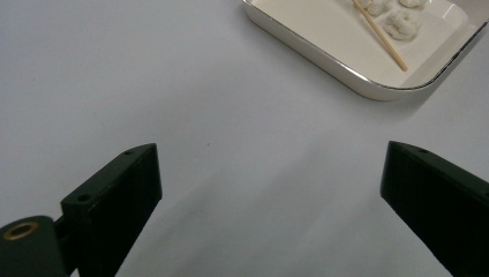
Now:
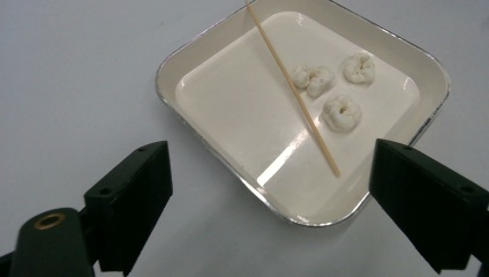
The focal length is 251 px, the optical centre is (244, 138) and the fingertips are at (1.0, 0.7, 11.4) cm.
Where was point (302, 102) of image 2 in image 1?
[365, 18]
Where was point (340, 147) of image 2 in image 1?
[404, 50]
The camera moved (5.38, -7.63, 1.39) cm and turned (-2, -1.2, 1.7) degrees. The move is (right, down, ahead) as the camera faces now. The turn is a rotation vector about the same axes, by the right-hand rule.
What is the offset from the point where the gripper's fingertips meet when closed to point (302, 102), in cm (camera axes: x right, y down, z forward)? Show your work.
Same point in image 1: (365, 18)
Lens distortion: small
Without the rotation = (365, 18) rotated by (2, 1.2, -1.7) degrees = (370, 2)
Parallax in y = 2 - 102 = -100 px
Pixels from centre = 2 - 138 = -136 px
Depth = (focal length * move down - pixels from centre * move ahead) / parallax = (251 * (-7.63) - (-136) * 1.39) / (-100) = (-1915.13 - (-189.04)) / (-100) = -1726.09 / (-100) = 17.3 cm
Right of the camera = (x - centre x) * depth / focal length = (302 - 244) * 17.3 / 251 = 4.0 cm
Down from the camera = (y - centre y) * depth / focal length = (102 - 138) * 17.3 / 251 = -2.5 cm
From the fingertips = (right, down, depth) - fingertips = (4.0, -2.5, 17.3) - (1.0, 0.7, 11.4) = (3.0, -3.2, 5.9) cm
If I closed now, would that point be between the fingertips? no
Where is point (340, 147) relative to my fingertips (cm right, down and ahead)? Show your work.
Same point in image 1: (404, 50)
Lens distortion: small
Without the rotation = (404, 50) rotated by (2, 1.2, -1.7) degrees = (411, 34)
Parallax in y = 34 - 147 = -113 px
Pixels from centre = 34 - 138 = -104 px
Depth = (focal length * move down - pixels from centre * move ahead) / parallax = (251 * (-7.63) - (-104) * 1.39) / (-113) = (-1915.13 - (-144.56)) / (-113) = -1770.57 / (-113) = 15.7 cm
Right of the camera = (x - centre x) * depth / focal length = (340 - 244) * 15.7 / 251 = 6.0 cm
Down from the camera = (y - centre y) * depth / focal length = (147 - 138) * 15.7 / 251 = 0.6 cm
From the fingertips = (right, down, depth) - fingertips = (6.0, 0.6, 15.7) - (1.0, 0.7, 11.4) = (5.0, -0.1, 4.3) cm
If I closed now, would that point be between the fingertips? no
